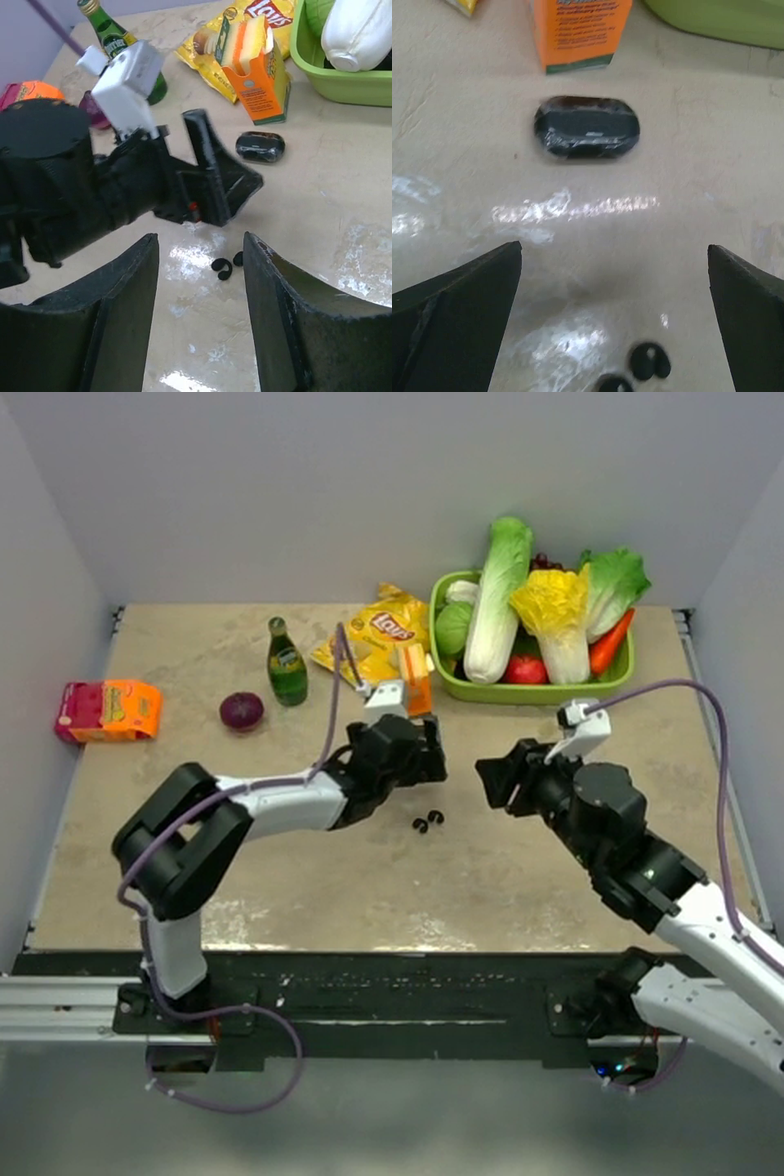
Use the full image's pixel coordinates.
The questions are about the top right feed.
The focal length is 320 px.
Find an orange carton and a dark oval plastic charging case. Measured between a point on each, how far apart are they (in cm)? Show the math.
Orange carton: at (577, 33), depth ≈ 17.1 cm
Dark oval plastic charging case: at (586, 129), depth ≈ 18.7 cm
Offset across the image ≈ 4.9 cm
Depth offset = 18.7 − 17.1 = 1.6 cm
Straight-line distance = √(offset across the image² + depth offset²) = √(4.9² + 1.6²) = 5.2 cm
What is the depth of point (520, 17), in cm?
20.5
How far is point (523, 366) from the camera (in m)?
0.182
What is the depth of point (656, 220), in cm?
22.3
